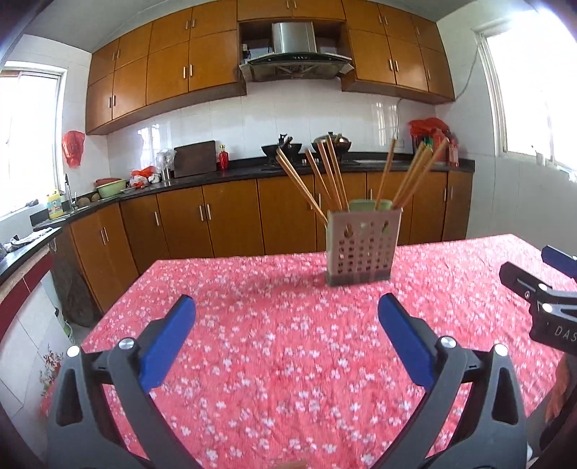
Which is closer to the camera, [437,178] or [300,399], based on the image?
[300,399]

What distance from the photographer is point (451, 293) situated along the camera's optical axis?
30.8 centimetres

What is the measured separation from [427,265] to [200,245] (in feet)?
4.667

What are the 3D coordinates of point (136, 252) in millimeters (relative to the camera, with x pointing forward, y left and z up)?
(1486, 1218, -136)

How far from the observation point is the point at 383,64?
126.5 centimetres

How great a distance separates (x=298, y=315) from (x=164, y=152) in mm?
1925

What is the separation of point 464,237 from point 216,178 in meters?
2.195

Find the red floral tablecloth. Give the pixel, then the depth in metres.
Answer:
(288, 342), 0.267 metres

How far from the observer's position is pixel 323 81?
161.8 cm

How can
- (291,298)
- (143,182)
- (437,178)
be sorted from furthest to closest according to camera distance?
(143,182), (437,178), (291,298)

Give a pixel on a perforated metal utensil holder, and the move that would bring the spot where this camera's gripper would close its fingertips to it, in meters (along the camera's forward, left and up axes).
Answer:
[362, 247], offset (0.227, -0.127, 0.014)

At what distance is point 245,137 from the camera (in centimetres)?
175.9

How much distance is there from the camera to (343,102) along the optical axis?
169.3 cm

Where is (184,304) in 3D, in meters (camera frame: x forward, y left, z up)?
(0.099, 0.052, -0.035)

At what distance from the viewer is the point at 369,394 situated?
0.581ft

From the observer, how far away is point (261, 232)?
1488 millimetres

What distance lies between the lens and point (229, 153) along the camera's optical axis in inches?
70.61

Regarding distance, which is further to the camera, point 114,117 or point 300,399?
point 114,117

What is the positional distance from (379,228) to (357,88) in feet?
5.952
